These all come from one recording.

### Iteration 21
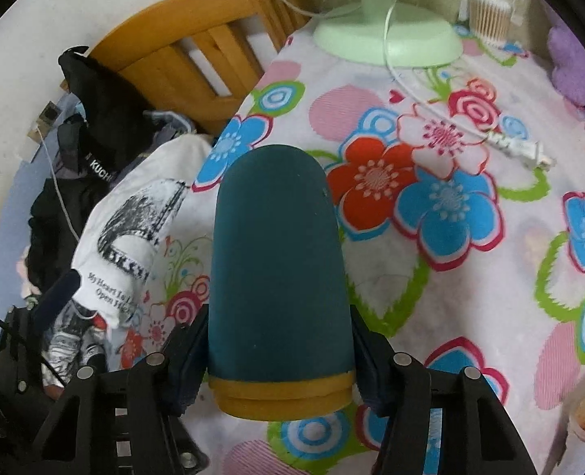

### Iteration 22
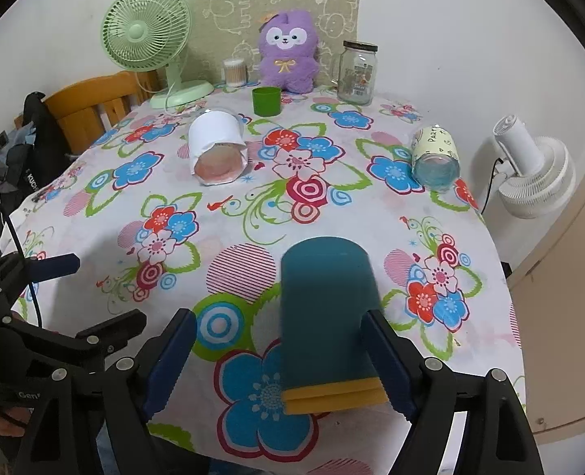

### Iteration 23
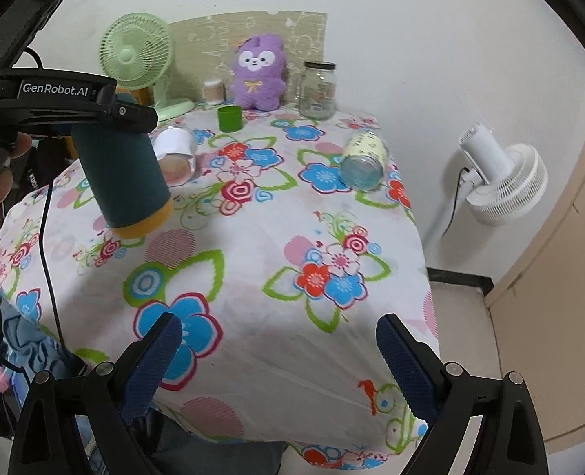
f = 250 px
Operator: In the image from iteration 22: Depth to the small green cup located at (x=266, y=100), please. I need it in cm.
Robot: It's 38.8 centimetres away.
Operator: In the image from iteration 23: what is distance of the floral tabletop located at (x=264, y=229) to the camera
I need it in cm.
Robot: The camera is 27.7 centimetres from the floral tabletop located at (x=264, y=229).
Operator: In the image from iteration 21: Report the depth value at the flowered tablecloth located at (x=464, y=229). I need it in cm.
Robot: Its depth is about 12.1 centimetres.
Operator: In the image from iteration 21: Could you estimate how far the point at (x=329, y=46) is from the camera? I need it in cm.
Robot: Approximately 20.5 centimetres.
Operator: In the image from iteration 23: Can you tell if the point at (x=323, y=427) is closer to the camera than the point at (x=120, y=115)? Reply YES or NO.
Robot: NO
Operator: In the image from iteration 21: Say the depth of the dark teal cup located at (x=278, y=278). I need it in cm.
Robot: Close to 8.4 centimetres.
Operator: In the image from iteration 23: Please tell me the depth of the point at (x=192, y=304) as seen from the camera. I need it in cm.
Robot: Close to 20.6 centimetres.
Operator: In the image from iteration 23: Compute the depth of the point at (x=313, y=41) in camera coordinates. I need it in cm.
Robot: The point at (x=313, y=41) sits about 51.5 centimetres away.
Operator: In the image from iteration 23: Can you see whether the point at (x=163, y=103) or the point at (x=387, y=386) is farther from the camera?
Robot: The more distant is the point at (x=163, y=103).
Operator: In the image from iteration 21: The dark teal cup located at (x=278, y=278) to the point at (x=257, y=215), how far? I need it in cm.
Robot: About 2.5 centimetres, straight-line.
